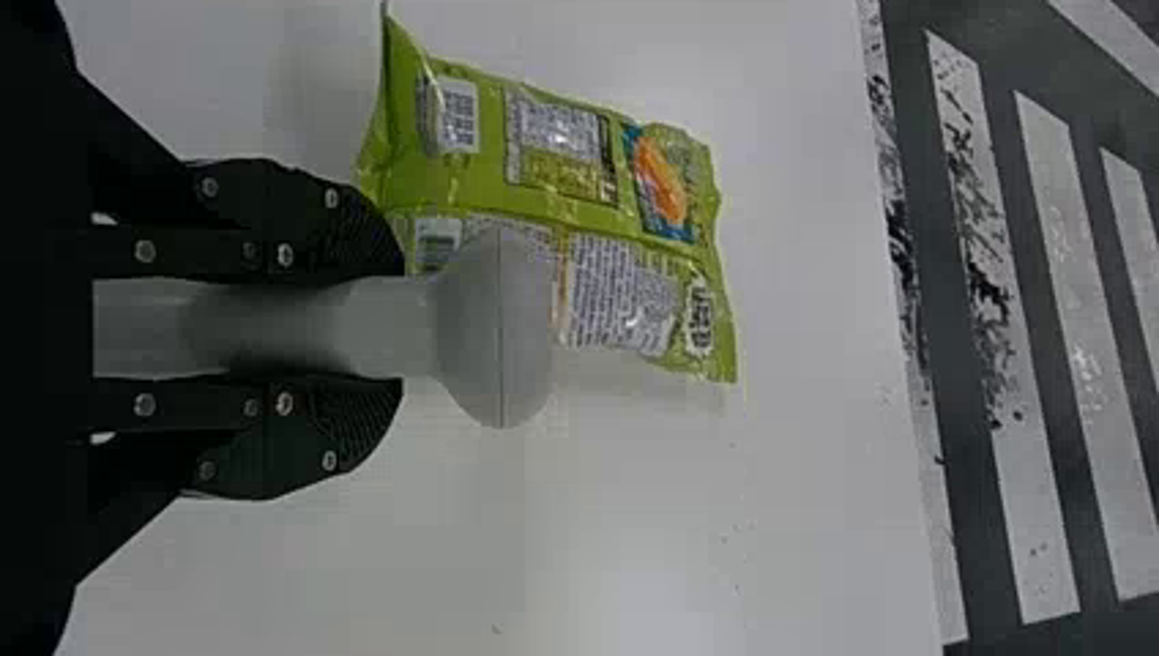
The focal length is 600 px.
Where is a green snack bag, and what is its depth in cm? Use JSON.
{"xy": [487, 154], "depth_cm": 28.0}
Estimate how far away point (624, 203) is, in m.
0.319
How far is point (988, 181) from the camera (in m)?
2.441
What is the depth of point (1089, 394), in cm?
251.5
